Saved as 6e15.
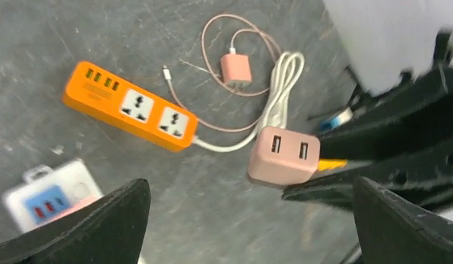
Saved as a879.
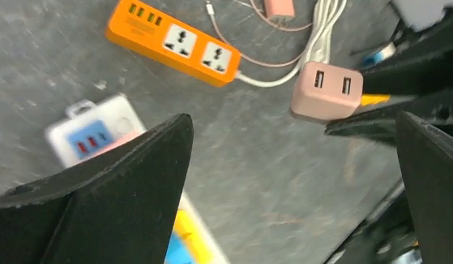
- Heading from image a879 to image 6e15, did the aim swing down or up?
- up
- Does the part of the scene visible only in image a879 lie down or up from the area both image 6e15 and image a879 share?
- down
